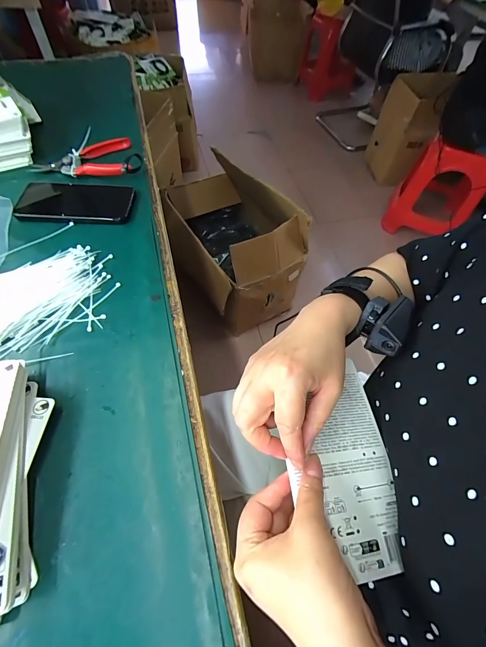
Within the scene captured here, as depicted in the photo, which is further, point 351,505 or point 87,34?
point 87,34

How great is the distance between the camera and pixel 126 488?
0.257 meters

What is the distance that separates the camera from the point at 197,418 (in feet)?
0.958

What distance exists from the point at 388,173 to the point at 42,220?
73.34 inches

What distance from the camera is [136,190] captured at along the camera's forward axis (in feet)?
1.497

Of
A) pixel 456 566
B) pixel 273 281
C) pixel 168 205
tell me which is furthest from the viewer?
pixel 168 205

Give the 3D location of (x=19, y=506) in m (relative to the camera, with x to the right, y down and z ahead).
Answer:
(-0.180, 0.147, 0.240)

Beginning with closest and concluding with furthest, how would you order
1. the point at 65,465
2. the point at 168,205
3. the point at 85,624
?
1. the point at 85,624
2. the point at 65,465
3. the point at 168,205

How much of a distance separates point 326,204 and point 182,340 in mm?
1628

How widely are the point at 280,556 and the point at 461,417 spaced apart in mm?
150

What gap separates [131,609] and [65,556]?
6.5 cm

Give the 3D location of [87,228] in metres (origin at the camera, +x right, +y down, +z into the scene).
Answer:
(-0.219, -0.134, 0.420)

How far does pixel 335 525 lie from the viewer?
234 millimetres

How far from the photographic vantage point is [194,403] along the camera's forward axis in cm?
29.9

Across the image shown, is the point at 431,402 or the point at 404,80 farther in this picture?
the point at 404,80

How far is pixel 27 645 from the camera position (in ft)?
0.668

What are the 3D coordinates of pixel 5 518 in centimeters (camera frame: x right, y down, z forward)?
(-17.8, 14.7, 22.4)

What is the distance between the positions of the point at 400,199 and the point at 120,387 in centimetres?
164.5

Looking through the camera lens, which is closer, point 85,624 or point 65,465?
point 85,624

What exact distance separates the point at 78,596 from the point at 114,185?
0.480m

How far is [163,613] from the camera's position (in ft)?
0.706

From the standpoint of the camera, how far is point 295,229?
0.991 meters

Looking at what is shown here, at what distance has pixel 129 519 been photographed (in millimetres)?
246
